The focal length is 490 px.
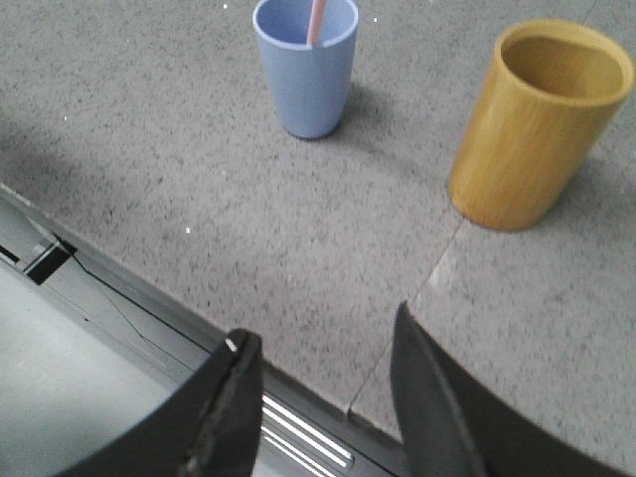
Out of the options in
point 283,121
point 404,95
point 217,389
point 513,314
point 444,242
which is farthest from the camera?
point 404,95

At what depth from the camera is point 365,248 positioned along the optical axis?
37.2 centimetres

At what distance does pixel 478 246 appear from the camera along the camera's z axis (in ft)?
1.217

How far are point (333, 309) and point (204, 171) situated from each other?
16.7cm

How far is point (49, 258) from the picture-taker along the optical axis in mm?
607

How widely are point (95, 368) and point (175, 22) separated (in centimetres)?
89.7

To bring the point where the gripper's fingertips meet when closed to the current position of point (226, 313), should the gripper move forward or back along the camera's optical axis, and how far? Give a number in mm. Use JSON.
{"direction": "forward", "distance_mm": 227}

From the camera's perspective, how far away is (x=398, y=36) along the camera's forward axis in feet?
1.694

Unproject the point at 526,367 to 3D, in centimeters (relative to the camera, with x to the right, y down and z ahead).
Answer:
(13.7, 9.1, 32.0)

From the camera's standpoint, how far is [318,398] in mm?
314

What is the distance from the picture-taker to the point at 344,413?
307 millimetres

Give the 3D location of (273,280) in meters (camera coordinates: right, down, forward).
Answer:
(-0.030, 0.039, 0.358)

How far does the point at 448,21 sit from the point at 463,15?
20mm

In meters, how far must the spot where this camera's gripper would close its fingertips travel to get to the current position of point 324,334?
0.222

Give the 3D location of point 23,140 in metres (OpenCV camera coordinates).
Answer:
(-0.260, -0.077, 0.440)

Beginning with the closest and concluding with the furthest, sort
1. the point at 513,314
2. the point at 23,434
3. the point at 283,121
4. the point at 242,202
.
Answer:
1. the point at 513,314
2. the point at 242,202
3. the point at 283,121
4. the point at 23,434

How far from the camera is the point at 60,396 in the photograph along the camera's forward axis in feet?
3.655

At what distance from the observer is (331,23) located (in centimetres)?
39.7

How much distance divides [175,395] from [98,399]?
3.861 feet

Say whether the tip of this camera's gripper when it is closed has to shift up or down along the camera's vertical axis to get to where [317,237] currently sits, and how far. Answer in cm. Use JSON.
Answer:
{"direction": "up", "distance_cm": 2.4}

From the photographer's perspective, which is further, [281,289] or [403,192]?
[403,192]

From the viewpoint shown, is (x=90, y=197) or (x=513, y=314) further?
(x=90, y=197)

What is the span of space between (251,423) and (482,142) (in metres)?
0.278

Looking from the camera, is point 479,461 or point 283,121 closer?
point 479,461

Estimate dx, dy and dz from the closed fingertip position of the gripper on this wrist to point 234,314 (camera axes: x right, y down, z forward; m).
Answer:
(-0.060, 0.029, 0.227)

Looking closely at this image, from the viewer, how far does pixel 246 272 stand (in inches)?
14.25

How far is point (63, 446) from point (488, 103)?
1127 millimetres
